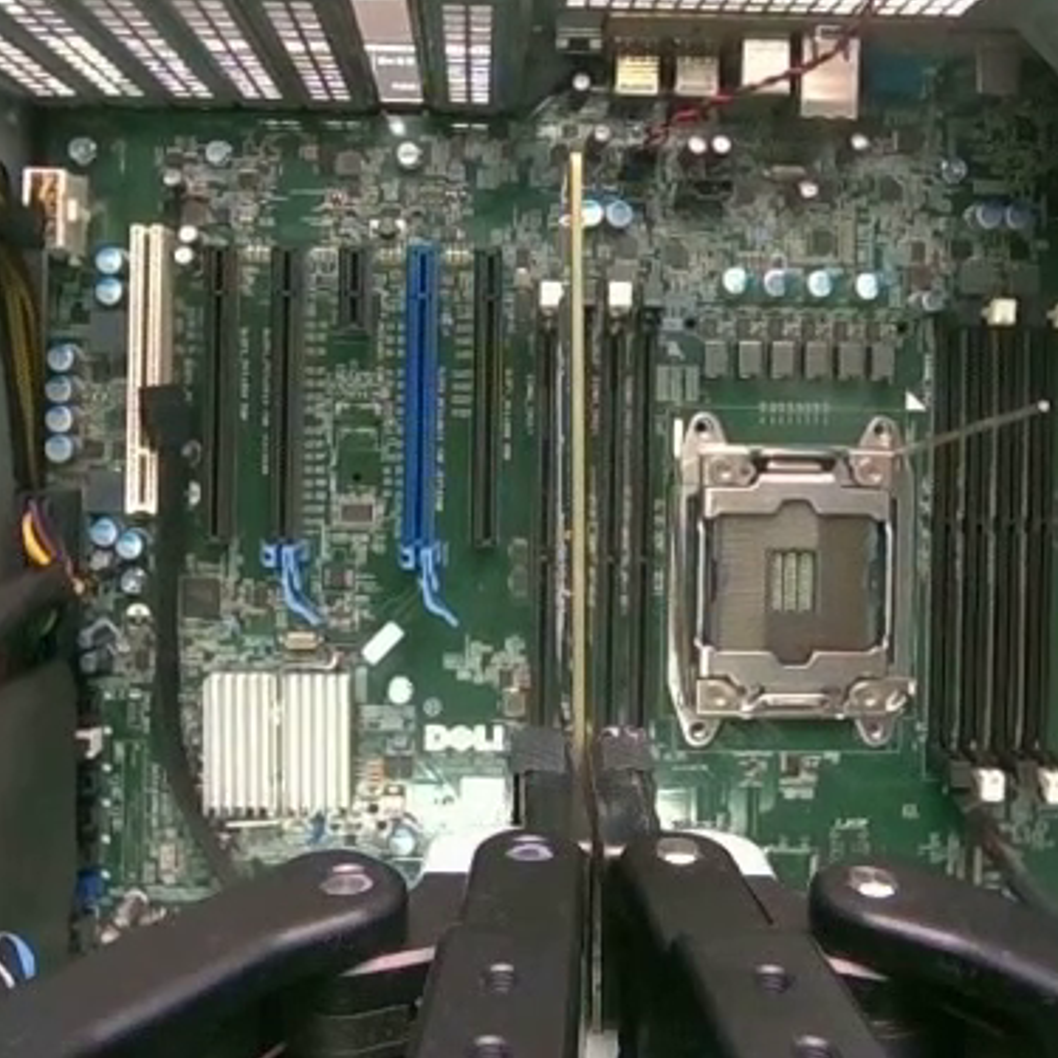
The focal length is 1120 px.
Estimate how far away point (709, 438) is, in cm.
34.5
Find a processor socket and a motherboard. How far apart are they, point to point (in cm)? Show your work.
Processor socket: at (791, 571), depth ≈ 34.4 cm
Motherboard: at (825, 379), depth ≈ 34.7 cm
Offset across the image ≈ 6.1 cm
Depth offset = 34.7 - 34.4 = 0.3 cm
Straight-line distance = √(offset across the image² + depth offset²) = √(6.1² + 0.3²) = 6.1 cm
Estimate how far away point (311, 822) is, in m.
0.340
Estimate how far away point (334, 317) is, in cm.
34.3
